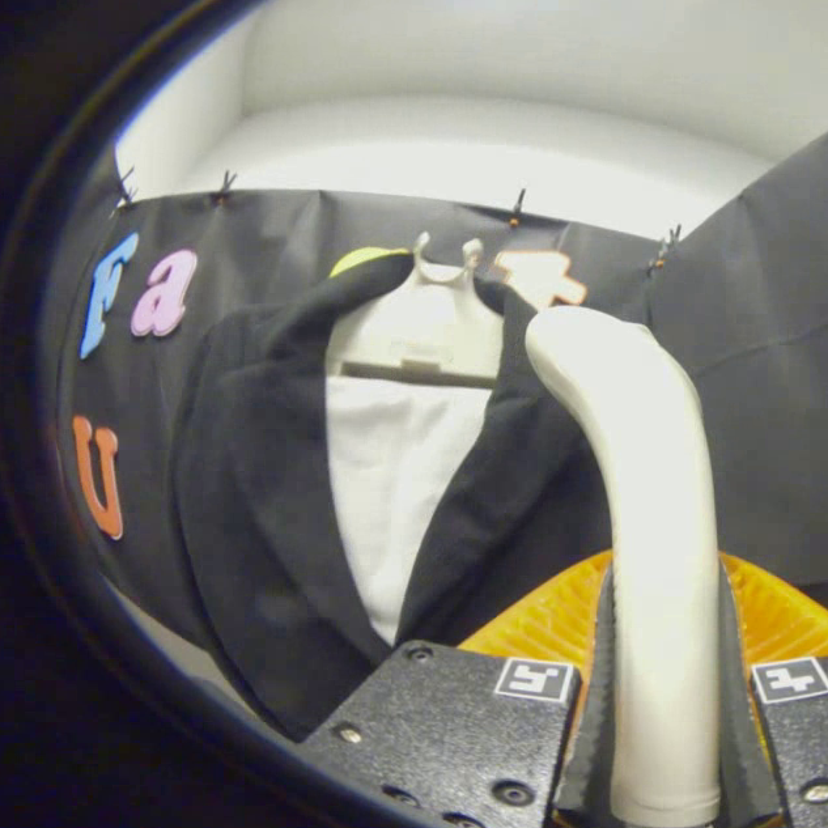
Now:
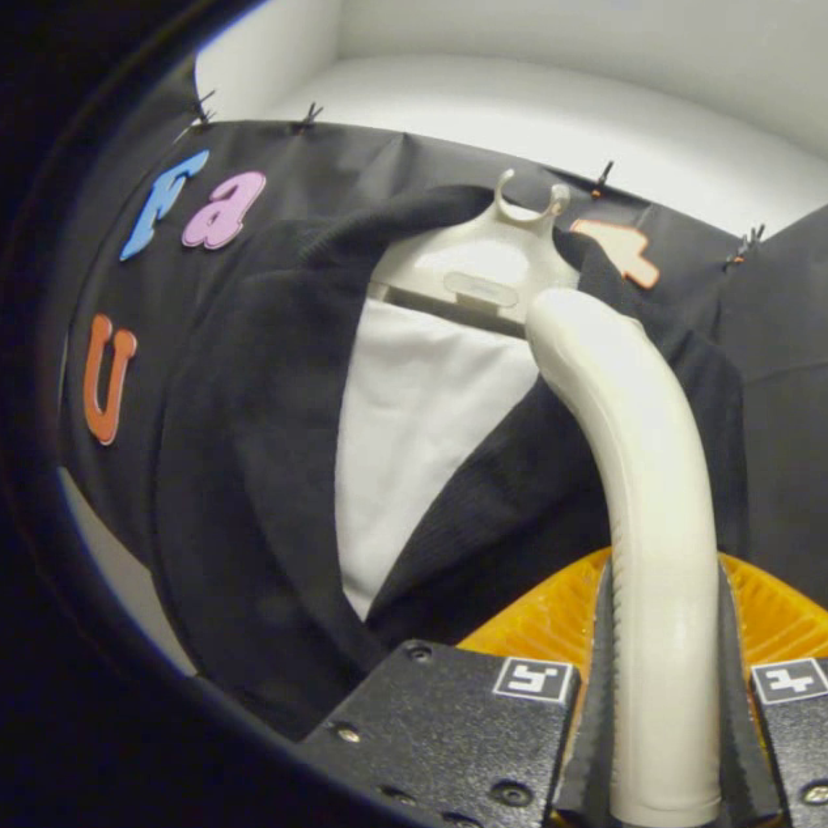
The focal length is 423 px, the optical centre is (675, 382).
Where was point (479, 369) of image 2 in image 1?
[435, 421]
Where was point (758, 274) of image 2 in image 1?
[679, 273]
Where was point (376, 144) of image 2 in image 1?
[295, 206]
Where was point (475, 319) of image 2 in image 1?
[423, 378]
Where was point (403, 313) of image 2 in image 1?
[360, 383]
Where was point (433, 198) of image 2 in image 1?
[363, 273]
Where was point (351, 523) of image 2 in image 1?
[362, 566]
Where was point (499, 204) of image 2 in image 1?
[420, 268]
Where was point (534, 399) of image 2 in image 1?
[489, 437]
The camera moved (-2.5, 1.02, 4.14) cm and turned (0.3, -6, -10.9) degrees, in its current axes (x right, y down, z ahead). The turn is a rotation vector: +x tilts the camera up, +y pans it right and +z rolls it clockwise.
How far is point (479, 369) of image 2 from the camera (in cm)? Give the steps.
In image 1: (435, 421)
Lens distortion: too large to triangulate
Depth by eye ≈ 20.9 cm
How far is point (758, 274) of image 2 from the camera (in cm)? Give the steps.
In image 1: (679, 273)
Lens distortion: too large to triangulate
Depth by eye ≈ 85.7 cm
